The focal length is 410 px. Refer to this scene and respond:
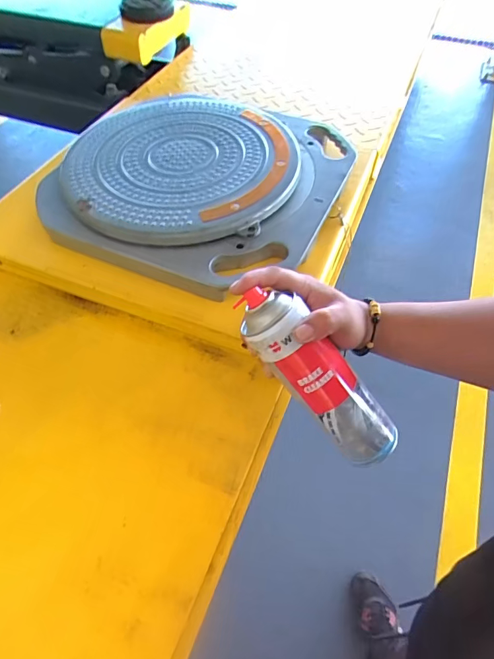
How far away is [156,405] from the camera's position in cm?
47.3

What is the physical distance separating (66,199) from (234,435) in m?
0.37

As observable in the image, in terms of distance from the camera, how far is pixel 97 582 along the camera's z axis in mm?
371

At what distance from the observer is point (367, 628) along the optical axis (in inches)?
42.63

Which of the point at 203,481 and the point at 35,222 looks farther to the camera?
the point at 35,222

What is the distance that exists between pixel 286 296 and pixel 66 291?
341 millimetres

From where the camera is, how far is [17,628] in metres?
0.35

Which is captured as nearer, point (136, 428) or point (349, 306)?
point (349, 306)

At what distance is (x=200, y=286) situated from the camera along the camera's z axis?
0.49 meters

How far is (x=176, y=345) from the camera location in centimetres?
51.6

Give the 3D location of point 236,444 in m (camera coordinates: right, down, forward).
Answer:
(-0.011, 0.124, 0.447)

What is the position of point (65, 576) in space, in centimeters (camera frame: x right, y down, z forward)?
(-16.4, 22.4, 37.4)

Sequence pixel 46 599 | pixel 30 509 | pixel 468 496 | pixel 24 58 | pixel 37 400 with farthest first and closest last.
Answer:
1. pixel 468 496
2. pixel 24 58
3. pixel 37 400
4. pixel 30 509
5. pixel 46 599

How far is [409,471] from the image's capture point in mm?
1486

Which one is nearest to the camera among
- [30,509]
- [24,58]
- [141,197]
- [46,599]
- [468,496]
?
[46,599]

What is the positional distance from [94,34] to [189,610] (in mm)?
1000

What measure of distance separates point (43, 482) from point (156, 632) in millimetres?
179

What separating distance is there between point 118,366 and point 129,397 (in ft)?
0.15

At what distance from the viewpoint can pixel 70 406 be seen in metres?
0.47

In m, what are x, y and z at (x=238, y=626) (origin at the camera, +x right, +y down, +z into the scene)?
(-0.023, 0.841, 1.170)

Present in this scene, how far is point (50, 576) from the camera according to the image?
374mm

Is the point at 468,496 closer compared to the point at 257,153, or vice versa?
the point at 257,153

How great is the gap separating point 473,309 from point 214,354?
0.951 feet
